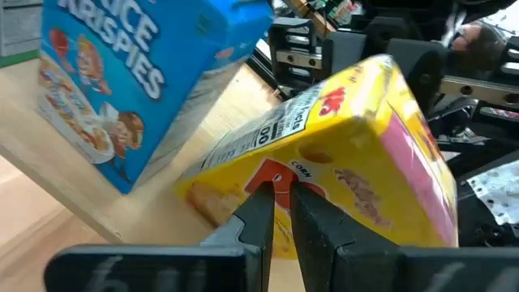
hand lateral shift for the yellow cereal box @ (343,141): Right: 1.8 cm.
fingertip approach offset of the blue box @ (143,57): 0.9 cm.
in-plane offset from the tool axis to the blue box @ (143,57): Left: 5.6 cm, then up: 5.4 cm.
Wrist image vertical direction from the gripper axis for the yellow cereal box @ (343,141): Up.
